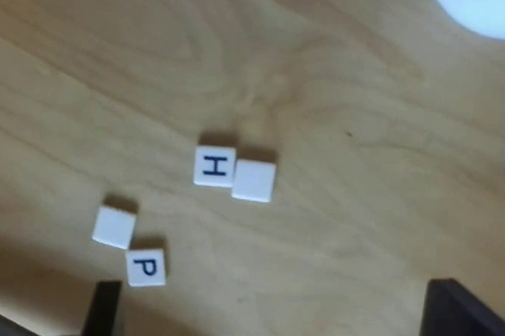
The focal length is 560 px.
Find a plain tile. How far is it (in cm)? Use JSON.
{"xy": [252, 181], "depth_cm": 26.6}
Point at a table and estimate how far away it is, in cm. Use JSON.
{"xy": [366, 204], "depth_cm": 26.6}
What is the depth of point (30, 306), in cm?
29.5
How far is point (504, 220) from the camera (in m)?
0.261
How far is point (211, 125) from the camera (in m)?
0.264
